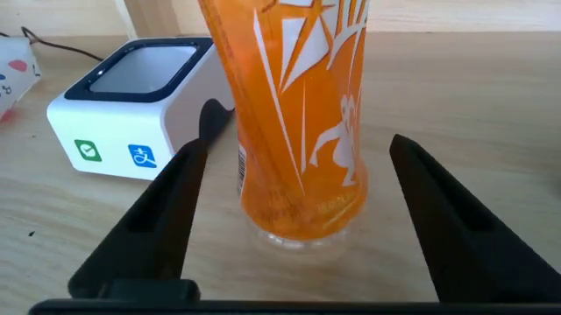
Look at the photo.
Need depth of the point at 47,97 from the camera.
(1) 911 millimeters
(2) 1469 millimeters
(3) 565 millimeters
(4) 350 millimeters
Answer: (4)
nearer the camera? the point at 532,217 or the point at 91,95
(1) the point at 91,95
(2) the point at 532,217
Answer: (2)
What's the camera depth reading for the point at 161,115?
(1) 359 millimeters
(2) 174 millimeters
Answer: (2)
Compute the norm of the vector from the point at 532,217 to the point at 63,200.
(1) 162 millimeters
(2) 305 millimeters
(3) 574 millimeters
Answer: (2)
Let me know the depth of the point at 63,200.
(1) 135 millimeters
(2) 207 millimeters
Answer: (2)
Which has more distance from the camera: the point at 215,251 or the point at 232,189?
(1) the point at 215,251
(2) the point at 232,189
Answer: (2)
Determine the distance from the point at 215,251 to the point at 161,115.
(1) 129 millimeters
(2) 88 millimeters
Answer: (2)
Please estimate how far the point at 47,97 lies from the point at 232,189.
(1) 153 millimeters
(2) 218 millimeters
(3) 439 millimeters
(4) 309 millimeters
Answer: (4)
